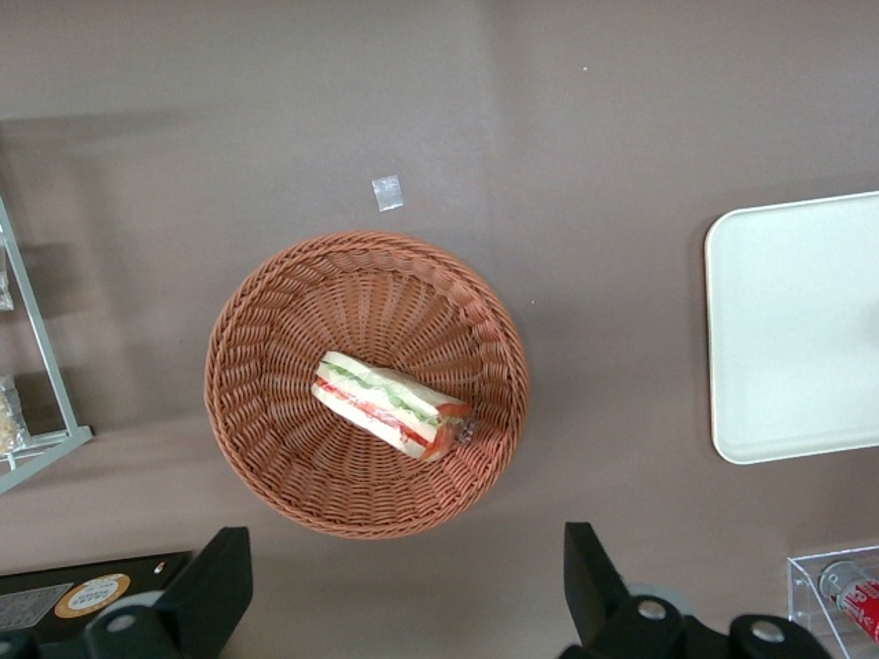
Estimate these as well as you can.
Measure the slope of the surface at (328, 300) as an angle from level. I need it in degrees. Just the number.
5
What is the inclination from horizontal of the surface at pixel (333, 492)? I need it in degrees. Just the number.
61
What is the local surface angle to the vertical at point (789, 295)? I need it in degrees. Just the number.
89
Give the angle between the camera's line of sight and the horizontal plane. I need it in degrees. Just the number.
80
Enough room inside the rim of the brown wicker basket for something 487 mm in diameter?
no
